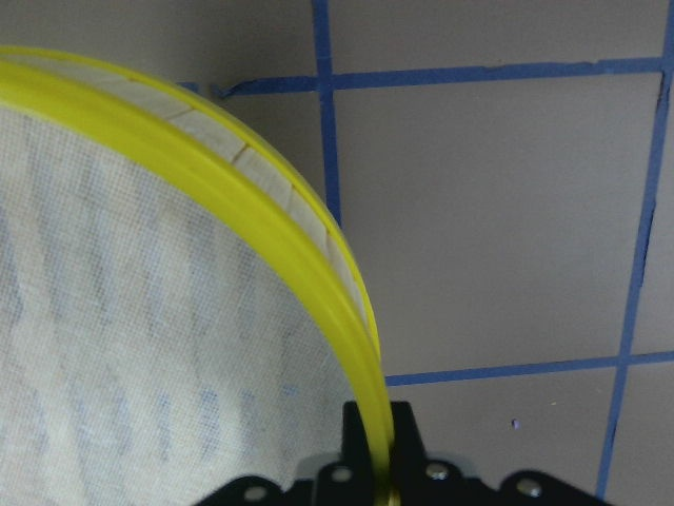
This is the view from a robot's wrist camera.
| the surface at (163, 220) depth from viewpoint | 15.2 centimetres |
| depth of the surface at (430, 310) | 38.8 centimetres |
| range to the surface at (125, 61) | 31.5 centimetres |
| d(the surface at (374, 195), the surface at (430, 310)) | 10.5 centimetres |
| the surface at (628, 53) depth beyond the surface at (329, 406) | 16.7 centimetres |
